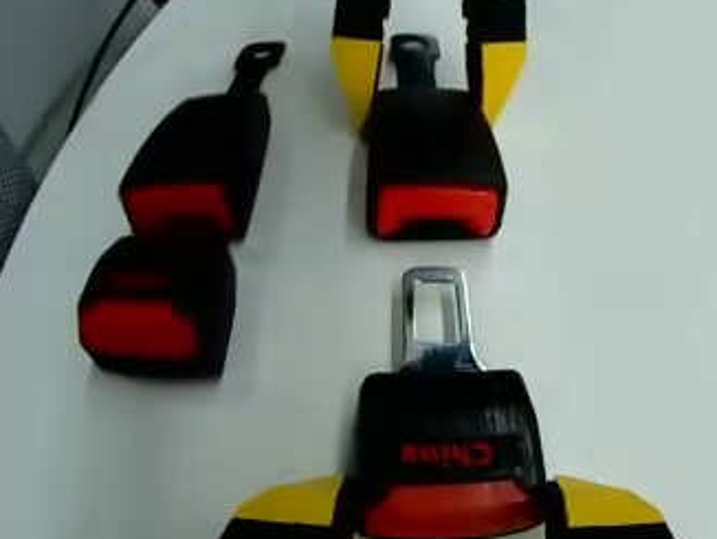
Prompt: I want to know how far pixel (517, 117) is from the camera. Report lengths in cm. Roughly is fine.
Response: 22 cm

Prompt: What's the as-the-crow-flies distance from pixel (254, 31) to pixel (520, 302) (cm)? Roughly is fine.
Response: 25 cm

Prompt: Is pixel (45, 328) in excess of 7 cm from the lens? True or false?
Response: True

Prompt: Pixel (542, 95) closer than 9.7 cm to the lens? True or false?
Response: False

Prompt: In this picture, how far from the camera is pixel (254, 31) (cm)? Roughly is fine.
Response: 29 cm

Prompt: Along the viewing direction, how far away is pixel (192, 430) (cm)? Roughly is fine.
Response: 14 cm

